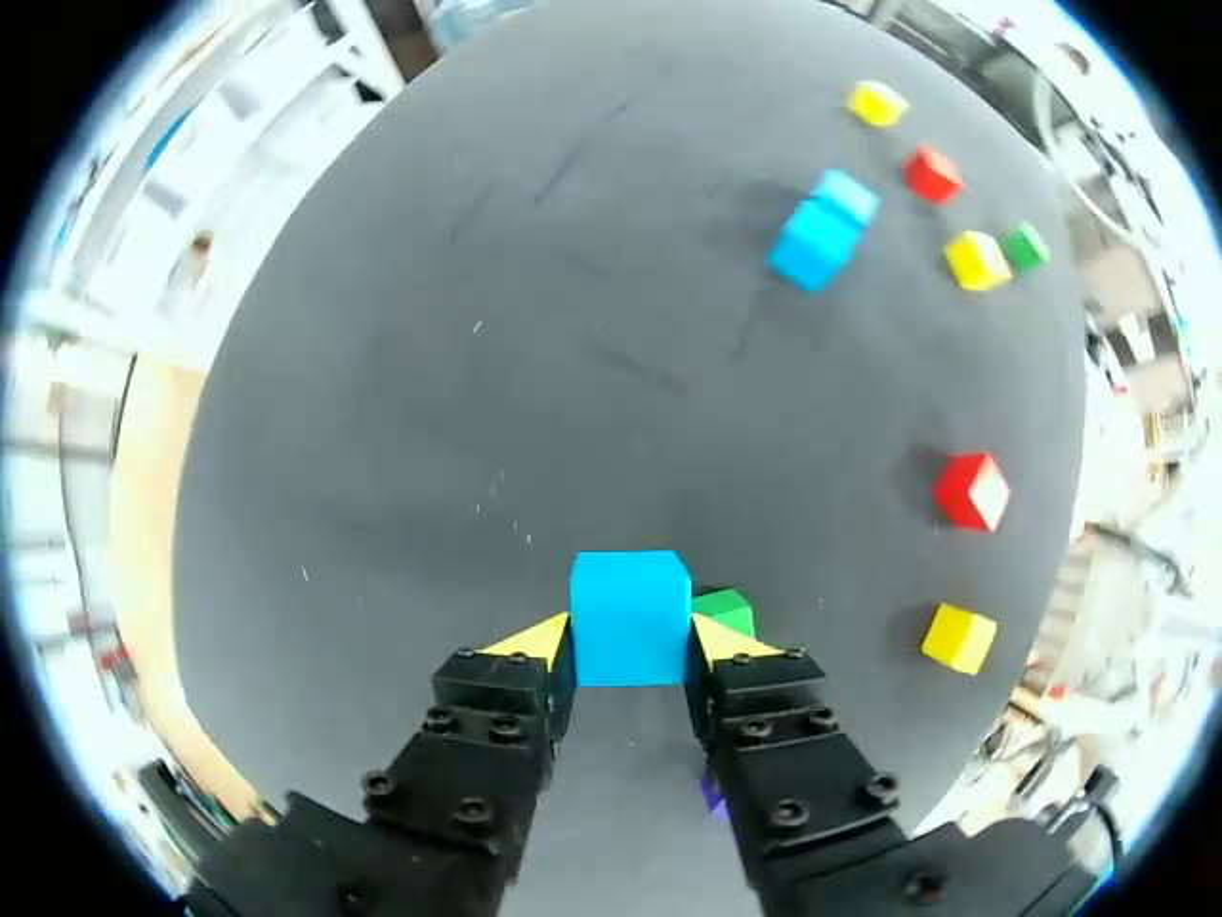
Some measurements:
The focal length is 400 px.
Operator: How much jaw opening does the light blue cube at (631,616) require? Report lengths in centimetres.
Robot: 3.1 centimetres
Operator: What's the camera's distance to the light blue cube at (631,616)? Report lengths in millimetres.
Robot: 99 millimetres
